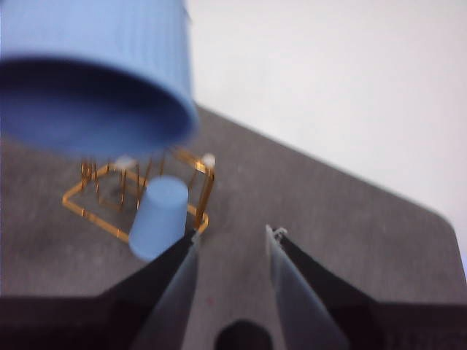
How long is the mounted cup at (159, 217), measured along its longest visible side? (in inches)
Around 5 in, longest side.
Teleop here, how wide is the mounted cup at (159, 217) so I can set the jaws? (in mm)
Around 72 mm, I'd say.
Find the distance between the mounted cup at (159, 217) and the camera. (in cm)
It's roughly 43 cm from the lens.
